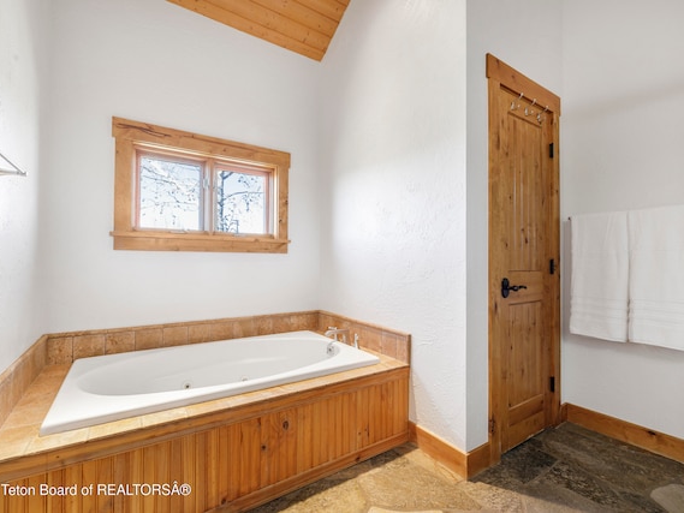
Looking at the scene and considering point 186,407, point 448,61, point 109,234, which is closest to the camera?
point 186,407

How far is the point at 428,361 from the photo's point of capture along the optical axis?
1893mm

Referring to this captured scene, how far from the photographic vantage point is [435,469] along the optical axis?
5.71ft

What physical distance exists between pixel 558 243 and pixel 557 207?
245 millimetres

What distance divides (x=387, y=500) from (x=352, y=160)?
7.01 feet

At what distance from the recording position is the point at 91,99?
6.69 feet

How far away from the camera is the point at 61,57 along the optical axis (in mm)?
1961

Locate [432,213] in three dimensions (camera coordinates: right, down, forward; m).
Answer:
(0.51, -0.24, 1.87)

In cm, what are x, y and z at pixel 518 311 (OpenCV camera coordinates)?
(106, 33, 199)

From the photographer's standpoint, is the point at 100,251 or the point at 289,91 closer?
the point at 100,251

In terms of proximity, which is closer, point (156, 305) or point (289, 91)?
point (156, 305)

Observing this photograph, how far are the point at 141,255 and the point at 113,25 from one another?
59.0 inches

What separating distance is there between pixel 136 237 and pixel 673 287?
314 cm

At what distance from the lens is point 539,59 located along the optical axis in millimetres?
2117

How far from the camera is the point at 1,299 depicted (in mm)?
1300

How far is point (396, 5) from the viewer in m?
2.15

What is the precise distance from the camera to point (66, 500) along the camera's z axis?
1133mm

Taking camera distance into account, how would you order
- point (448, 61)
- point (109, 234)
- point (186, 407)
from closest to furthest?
point (186, 407), point (448, 61), point (109, 234)

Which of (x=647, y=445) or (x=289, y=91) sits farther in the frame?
(x=289, y=91)

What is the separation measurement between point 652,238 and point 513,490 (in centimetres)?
154

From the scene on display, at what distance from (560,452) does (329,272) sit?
191 centimetres

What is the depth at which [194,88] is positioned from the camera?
2376mm

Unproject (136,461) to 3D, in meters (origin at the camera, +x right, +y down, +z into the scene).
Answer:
(-0.78, 0.78, 1.25)
